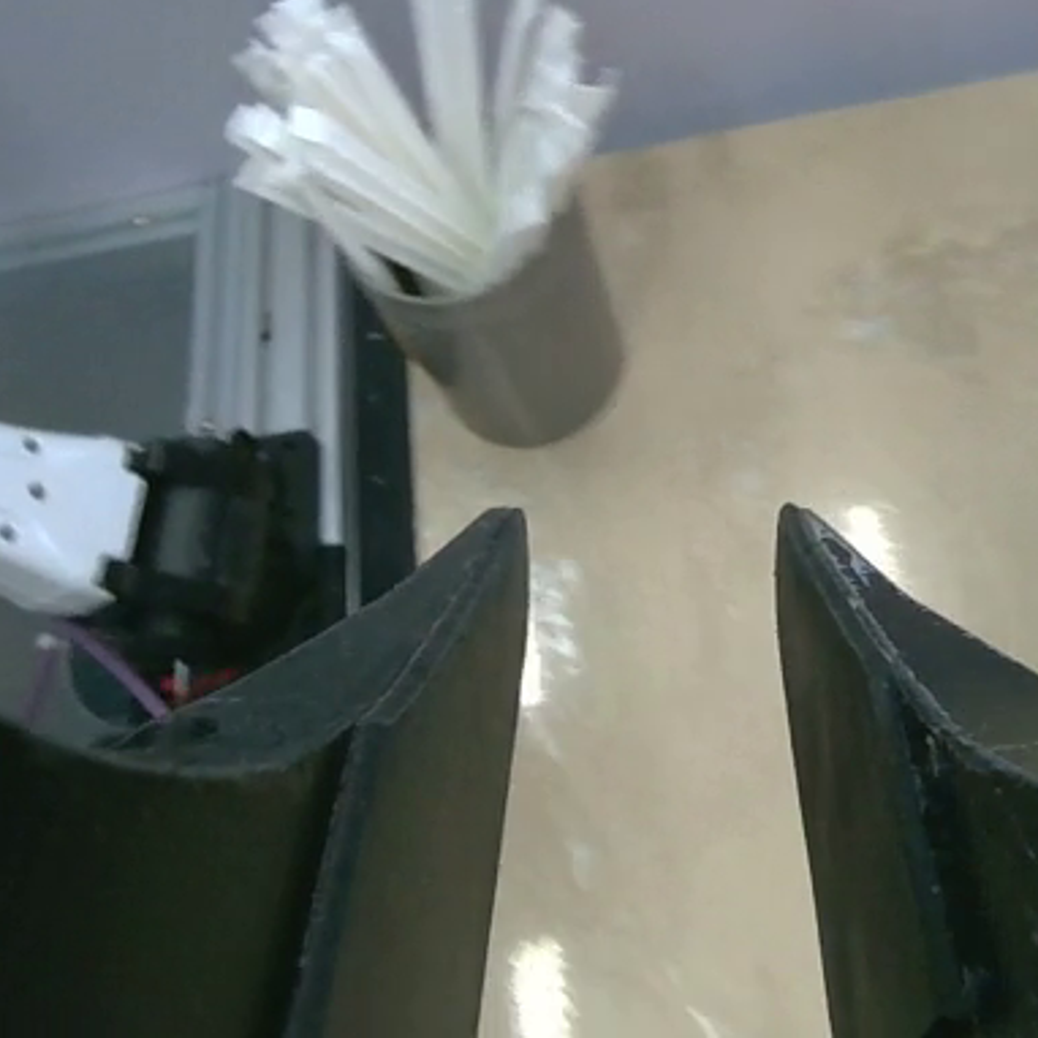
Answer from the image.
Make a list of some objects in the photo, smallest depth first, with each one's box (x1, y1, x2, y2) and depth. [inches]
1. white paper straw: [288, 106, 486, 255]; 16.3 in
2. gray metal cup: [367, 201, 625, 448]; 20.1 in

